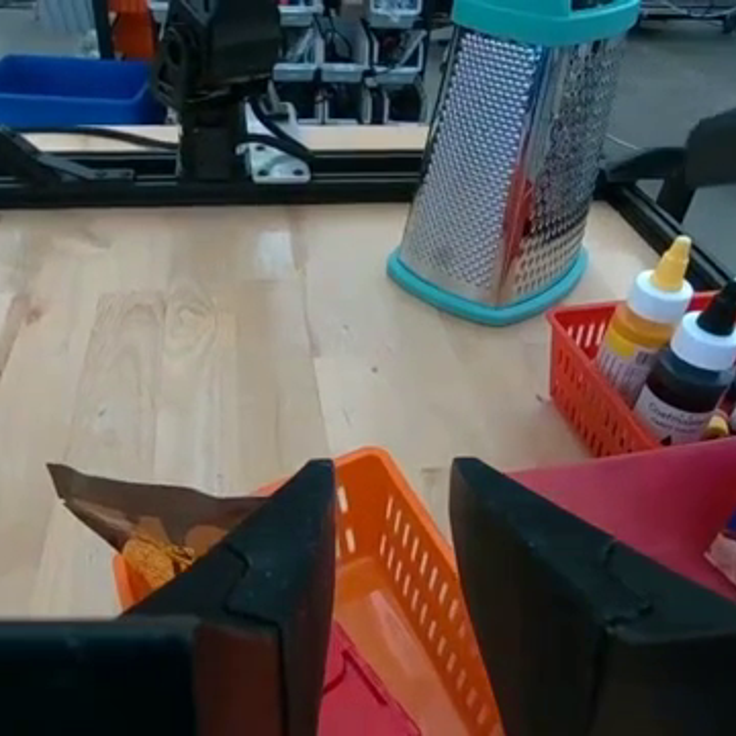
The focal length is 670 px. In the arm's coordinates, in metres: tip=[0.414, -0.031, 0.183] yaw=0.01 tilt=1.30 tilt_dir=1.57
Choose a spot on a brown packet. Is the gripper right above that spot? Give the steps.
Brown packet: pixel (150, 526)
Where the gripper would land: below the image
Gap right in the image ≈ -0.060 m
Gap up in the image ≈ 0.050 m
Image right, in the arm's axes = (cos(yaw), sin(yaw)) = (cos(0.01), sin(0.01)) = (1.000, 0.010)
Image up, in the arm's axes = (-sin(yaw), cos(yaw)) = (-0.010, 1.000)
Move = gap right · image right + gap up · image up = -0.060 · (1.000, 0.010) + 0.050 · (-0.010, 1.000) = (-0.060, 0.049) m
Target = tip + move = (0.414, -0.031) + (-0.060, 0.049) = (0.354, 0.018) m
Length of the move = √((-0.060)² + 0.049²) = 0.077 m
Lined up (within 0.02 m)? 0.077 ≥ 0.02, so no
